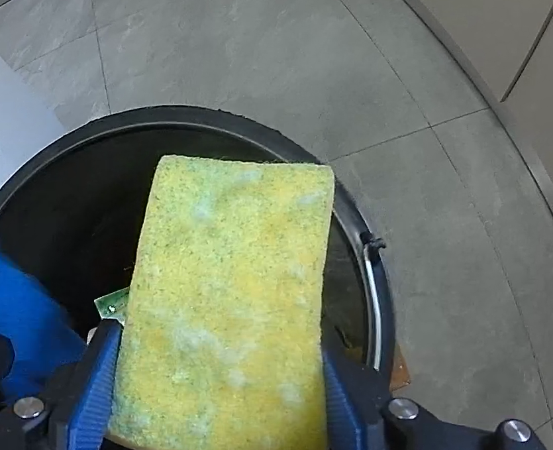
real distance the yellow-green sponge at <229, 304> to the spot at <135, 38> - 49.4 inches
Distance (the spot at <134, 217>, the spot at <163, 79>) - 35.6 inches
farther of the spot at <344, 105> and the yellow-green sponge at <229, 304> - The spot at <344, 105>
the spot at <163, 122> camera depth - 8.3 inches
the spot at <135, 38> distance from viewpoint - 44.4 inches
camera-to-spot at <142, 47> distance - 43.7 inches
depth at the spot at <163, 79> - 41.7 inches
